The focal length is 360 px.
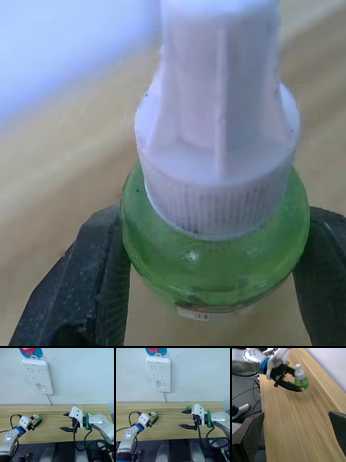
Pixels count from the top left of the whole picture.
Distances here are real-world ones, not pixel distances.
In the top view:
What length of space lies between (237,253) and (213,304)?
12 mm

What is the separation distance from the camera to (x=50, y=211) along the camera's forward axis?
15.3cm

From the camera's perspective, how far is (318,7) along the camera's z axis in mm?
207

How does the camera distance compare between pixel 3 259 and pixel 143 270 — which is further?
pixel 3 259

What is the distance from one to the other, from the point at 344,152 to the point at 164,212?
110 millimetres

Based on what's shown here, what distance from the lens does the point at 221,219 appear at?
0.199ft

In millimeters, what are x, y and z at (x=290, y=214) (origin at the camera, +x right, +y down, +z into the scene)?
(24, 9, 73)

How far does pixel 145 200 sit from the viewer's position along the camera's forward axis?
0.239 feet

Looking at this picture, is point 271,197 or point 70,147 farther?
point 70,147

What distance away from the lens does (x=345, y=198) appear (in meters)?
0.135

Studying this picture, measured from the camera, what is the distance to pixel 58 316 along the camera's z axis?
0.058 meters

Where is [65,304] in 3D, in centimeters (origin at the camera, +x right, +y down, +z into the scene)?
(-1.8, 2.2, 6.0)

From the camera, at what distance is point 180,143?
0.189ft

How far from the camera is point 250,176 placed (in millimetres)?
56

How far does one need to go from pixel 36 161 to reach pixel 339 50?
162 millimetres
